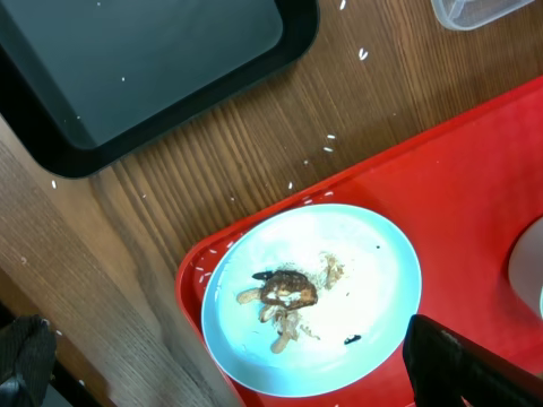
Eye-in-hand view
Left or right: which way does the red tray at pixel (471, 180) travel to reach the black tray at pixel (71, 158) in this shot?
left

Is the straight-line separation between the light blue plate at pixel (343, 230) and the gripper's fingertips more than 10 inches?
no

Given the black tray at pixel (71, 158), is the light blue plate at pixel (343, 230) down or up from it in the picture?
down

